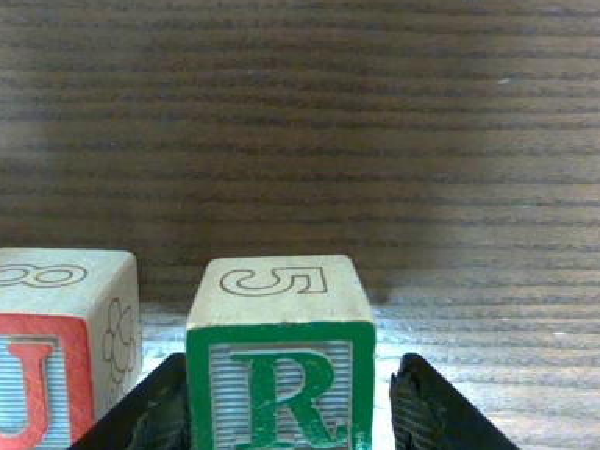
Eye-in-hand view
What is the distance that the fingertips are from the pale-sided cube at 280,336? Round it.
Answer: 2 centimeters.
